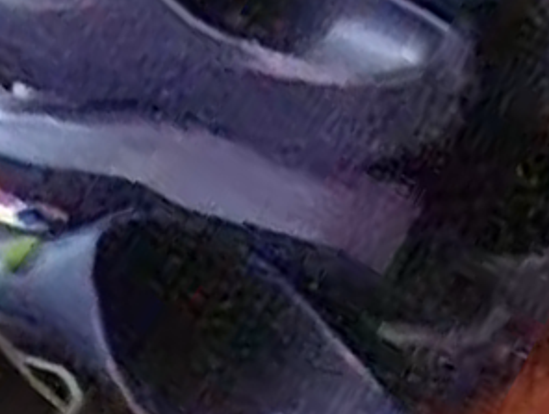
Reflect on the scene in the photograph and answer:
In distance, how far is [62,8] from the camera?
0.628 m

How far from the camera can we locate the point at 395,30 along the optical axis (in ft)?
2.059

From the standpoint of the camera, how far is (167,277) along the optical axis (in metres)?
0.614

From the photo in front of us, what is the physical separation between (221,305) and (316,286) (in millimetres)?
46

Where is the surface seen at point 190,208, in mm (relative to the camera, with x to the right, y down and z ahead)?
(-39, 1, 628)

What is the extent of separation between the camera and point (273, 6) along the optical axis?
665 mm

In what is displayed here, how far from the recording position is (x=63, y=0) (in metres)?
0.626

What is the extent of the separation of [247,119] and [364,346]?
12.2cm

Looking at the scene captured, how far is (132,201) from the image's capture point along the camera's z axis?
2.065 feet

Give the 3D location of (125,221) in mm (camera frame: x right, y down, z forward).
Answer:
(-66, 7, 611)

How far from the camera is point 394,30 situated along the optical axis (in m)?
0.628

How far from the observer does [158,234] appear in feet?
2.019

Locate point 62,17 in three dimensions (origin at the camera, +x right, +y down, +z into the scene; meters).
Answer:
(-0.098, -0.088, 0.633)

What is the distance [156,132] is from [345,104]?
96 mm

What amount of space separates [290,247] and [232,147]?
5.3cm

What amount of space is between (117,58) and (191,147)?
0.187 feet

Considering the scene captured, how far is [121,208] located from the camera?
62.7 cm

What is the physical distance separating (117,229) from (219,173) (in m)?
0.052
